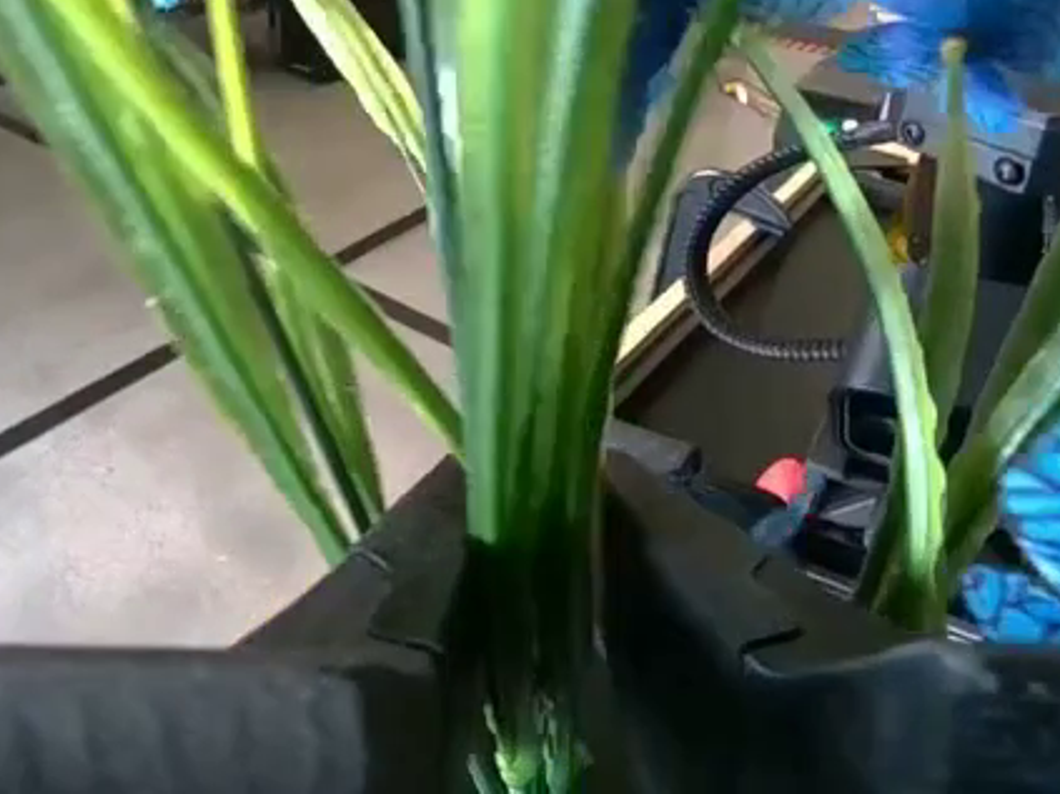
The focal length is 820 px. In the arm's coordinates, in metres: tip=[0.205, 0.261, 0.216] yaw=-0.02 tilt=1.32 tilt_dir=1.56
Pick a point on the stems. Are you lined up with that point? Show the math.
Stems: pixel (527, 269)
Spot straight below the gripper: (546, 491)
Offset right in the image ≈ -0.004 m
Offset up in the image ≈ -0.010 m, ignoring height (the point only appears above the landing spot because of the viewpoint)
Image right, in the arm's axes = (cos(yaw), sin(yaw)) = (cos(-0.02), sin(-0.02)) = (1.000, -0.020)
Image up, in the arm's axes = (-sin(yaw), cos(yaw)) = (0.020, 1.000)
Move = offset right × image right + offset up × image up = -0.004 × (1.000, -0.020) + (-0.010) × (0.020, 1.000) = (-0.004, -0.010) m
New position = tip + move = (0.205, 0.261) + (-0.004, -0.010) = (0.201, 0.251) m
Distance to move = √((-0.004)² + (-0.010)²) = 0.011 m
Lined up (within 0.02 m)? 0.011 < 0.02, so yes
